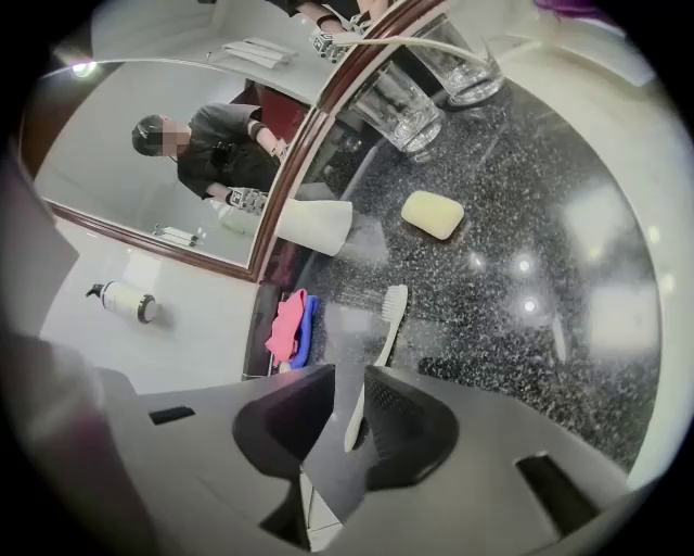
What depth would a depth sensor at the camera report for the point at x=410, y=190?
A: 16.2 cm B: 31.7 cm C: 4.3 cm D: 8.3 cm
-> A
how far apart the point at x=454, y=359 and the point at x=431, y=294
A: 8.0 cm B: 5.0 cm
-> B
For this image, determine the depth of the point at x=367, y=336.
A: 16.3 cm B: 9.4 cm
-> A
